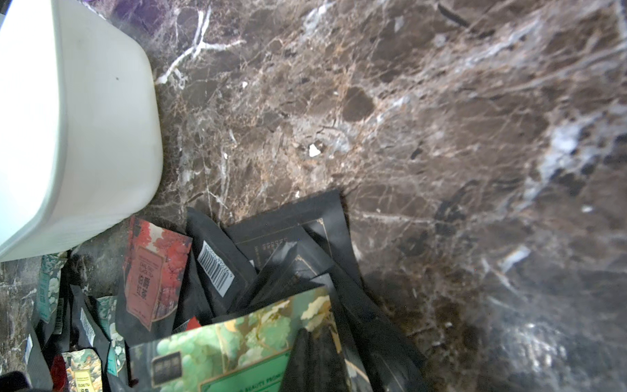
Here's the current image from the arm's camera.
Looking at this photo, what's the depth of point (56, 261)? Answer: around 0.249m
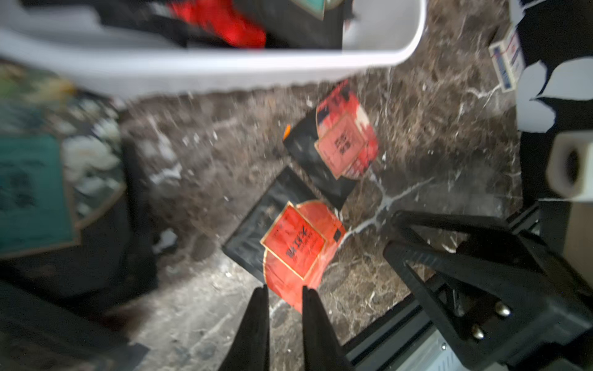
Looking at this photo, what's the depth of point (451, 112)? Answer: around 0.296m
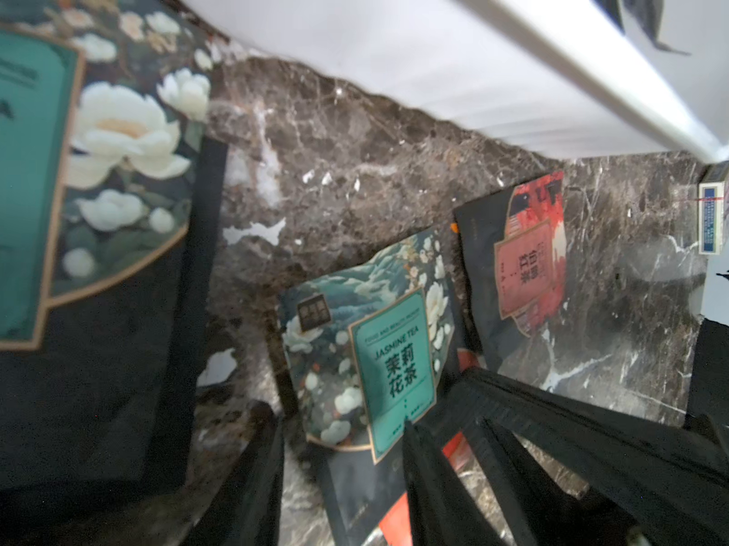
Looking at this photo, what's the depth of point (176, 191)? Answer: around 0.062m
